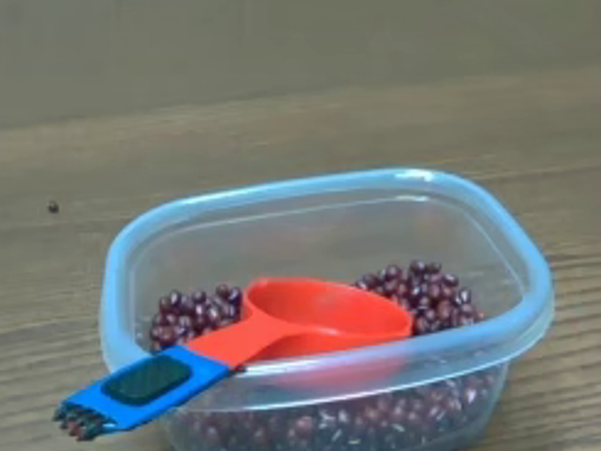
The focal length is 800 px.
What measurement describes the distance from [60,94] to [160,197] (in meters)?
0.161

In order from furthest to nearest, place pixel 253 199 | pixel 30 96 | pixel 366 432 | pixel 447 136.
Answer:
pixel 30 96
pixel 447 136
pixel 253 199
pixel 366 432

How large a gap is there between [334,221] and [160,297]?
0.082 metres

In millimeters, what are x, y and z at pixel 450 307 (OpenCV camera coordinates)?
(63, 35, 343)

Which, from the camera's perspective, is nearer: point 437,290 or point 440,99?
point 437,290

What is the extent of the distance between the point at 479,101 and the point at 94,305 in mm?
332

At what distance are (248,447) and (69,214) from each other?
250 millimetres

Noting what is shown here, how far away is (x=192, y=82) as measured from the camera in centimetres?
60.6

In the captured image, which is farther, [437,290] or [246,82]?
[246,82]

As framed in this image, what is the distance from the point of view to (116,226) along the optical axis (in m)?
0.467

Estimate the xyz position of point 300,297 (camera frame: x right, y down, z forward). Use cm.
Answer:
(0.0, 3.0, 33.1)

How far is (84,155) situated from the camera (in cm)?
55.0

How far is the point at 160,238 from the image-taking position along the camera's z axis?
1.082ft

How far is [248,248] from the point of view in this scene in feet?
1.141

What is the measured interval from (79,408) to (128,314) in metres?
0.077

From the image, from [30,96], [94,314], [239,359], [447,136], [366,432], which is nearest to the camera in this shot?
[239,359]

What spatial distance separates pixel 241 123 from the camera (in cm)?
58.1

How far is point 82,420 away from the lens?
203mm

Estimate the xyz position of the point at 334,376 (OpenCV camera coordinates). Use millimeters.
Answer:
(10, 47, 252)

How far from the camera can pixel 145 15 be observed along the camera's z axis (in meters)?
0.573

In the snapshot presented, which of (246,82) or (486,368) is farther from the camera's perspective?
(246,82)

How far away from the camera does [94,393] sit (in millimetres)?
214

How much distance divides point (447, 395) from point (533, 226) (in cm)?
18.7
